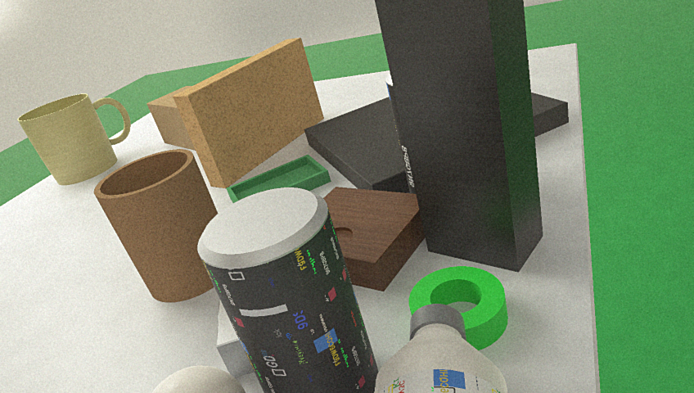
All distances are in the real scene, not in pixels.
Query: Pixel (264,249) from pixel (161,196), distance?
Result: ~19 cm
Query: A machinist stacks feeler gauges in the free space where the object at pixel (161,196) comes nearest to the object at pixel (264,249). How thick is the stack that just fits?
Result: ~13 cm
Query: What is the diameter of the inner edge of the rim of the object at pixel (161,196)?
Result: ~7 cm
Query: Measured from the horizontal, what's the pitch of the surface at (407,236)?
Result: ~90°
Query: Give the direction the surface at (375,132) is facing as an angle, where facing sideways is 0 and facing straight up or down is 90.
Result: ~90°
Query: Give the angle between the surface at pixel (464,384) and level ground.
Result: ~26°
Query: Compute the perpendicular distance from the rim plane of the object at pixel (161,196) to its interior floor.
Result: ~9 cm
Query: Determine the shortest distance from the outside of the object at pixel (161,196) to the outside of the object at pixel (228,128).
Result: ~12 cm
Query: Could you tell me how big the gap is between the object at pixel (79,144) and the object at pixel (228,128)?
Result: ~25 cm
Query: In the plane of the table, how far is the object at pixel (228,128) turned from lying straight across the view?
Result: ~55°
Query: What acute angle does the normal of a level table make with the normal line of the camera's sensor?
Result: ~62°
